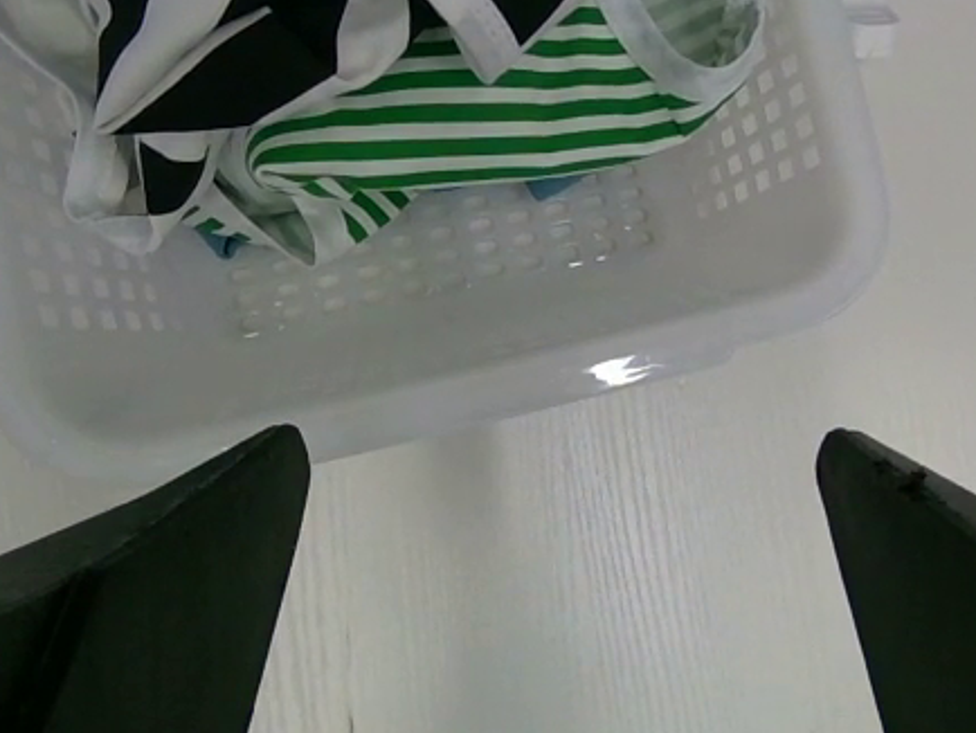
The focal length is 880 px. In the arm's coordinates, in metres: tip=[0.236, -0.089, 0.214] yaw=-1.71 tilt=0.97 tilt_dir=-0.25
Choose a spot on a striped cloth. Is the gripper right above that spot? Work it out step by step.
Striped cloth: at (619, 82)
Spot straight below the gripper: (489, 428)
Error right in the image ≈ 0.031 m
Error up in the image ≈ 0.108 m
Image right, in the arm's axes = (cos(yaw), sin(yaw)) = (cos(-1.71), sin(-1.71)) = (-0.139, -0.990)
Image up, in the arm's axes = (-sin(yaw), cos(yaw)) = (0.990, -0.139)
Move = error right · image right + error up · image up = 0.031 · (-0.139, -0.990) + 0.108 · (0.990, -0.139) = (0.103, -0.046) m
Goal = tip + move = (0.236, -0.089) + (0.103, -0.046) = (0.339, -0.135) m
Length of the move = √(0.103² + (-0.046)²) = 0.113 m
Lined up (within 0.02 m)? 0.113 ≥ 0.02, so no
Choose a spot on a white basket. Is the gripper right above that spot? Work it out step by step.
White basket: at (495, 302)
Spot straight below the gripper: (489, 428)
Error right in the image ≈ 0.001 m
Error up in the image ≈ 0.051 m
Image right, in the arm's axes = (cos(yaw), sin(yaw)) = (cos(-1.71), sin(-1.71)) = (-0.139, -0.990)
Image up, in the arm's axes = (-sin(yaw), cos(yaw)) = (0.990, -0.139)
Move = error right · image right + error up · image up = 0.001 · (-0.139, -0.990) + 0.051 · (0.990, -0.139) = (0.050, -0.008) m
Goal = tip + move = (0.236, -0.089) + (0.050, -0.008) = (0.286, -0.097) m
Length of the move = √(0.050² + (-0.008)²) = 0.051 m
Lined up (within 0.02 m)? 0.051 ≥ 0.02, so no
